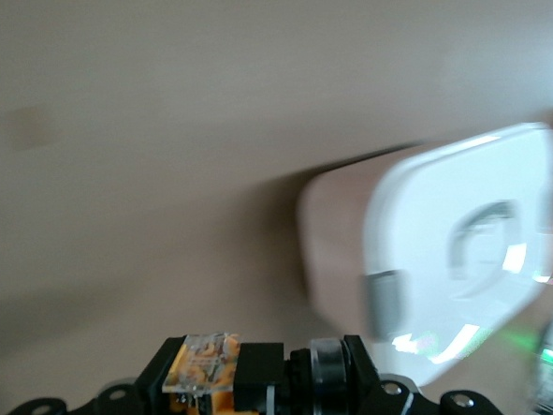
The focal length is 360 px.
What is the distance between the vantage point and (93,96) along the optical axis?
1.014 ft

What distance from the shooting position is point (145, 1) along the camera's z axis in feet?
1.050

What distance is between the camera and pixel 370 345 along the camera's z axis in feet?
1.067

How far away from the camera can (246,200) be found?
0.399 m

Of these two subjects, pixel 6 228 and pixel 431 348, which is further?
pixel 431 348

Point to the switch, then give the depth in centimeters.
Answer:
[384, 303], 31.0 centimeters

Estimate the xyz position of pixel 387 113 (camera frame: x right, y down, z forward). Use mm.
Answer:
(153, -128, 495)

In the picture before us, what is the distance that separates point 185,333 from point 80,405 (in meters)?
0.110

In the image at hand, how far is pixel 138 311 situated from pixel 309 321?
218mm

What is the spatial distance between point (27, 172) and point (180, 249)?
143mm

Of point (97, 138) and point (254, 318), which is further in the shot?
point (254, 318)

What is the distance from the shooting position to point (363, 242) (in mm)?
298

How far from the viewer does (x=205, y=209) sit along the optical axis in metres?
0.375

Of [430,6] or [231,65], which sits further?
[430,6]

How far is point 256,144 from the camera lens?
39.6 centimetres

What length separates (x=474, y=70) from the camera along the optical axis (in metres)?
0.589

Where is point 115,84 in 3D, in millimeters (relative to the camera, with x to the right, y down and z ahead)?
(-138, -105, 316)

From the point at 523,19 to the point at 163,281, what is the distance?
0.756 metres
